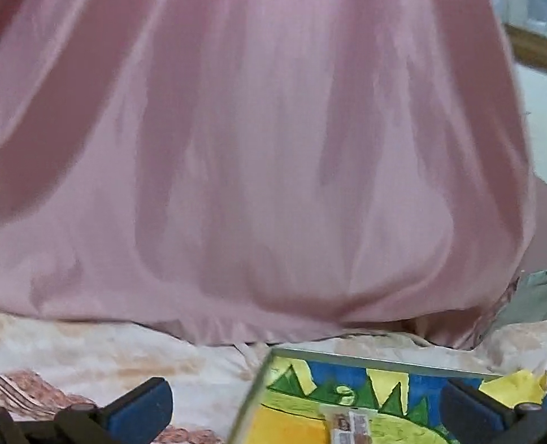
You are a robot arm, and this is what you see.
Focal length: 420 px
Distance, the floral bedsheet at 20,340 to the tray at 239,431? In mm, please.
335 millimetres
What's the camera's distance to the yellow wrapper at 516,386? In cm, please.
42.8 centimetres
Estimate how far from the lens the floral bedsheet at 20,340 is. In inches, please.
18.8 inches
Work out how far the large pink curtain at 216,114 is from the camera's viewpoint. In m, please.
0.604 metres
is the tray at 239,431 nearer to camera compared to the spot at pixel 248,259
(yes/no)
yes
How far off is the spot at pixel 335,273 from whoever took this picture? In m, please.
0.643 metres
